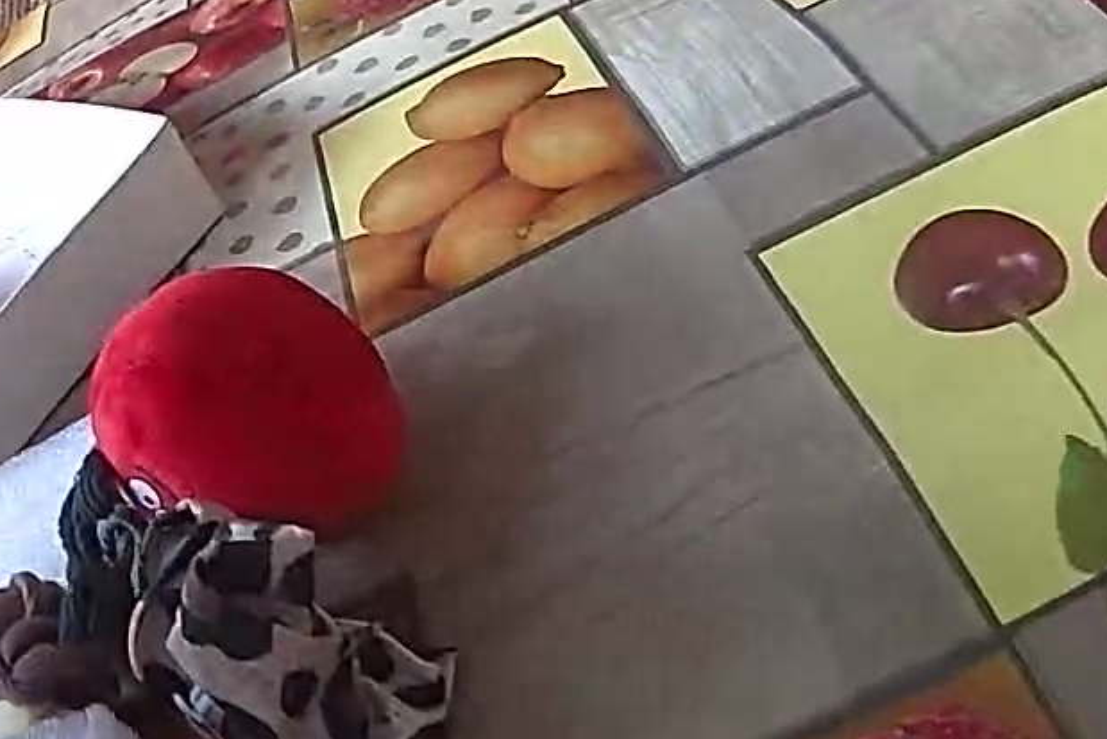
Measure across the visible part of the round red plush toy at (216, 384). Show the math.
Real span ~ 6.9 cm
Opposite edges: (97, 358), (406, 427)
Apparent span = sqrt((406 - 97)**2 + (427 - 358)**2) = 317 px
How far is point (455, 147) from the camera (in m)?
0.34
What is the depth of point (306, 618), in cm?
18.4
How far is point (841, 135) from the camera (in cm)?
27.3
